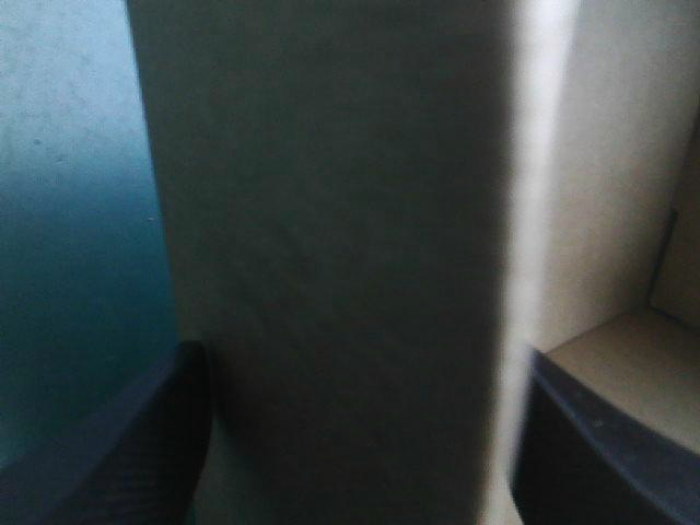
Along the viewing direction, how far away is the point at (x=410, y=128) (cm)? 6.5 centimetres
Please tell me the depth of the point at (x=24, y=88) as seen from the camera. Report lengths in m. 0.231 metres
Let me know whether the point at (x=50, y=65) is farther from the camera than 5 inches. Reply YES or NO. YES
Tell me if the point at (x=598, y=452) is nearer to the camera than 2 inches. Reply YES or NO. NO
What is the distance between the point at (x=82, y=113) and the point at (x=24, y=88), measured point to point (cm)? 2.4 centimetres
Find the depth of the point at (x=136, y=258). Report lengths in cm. 25.5 centimetres
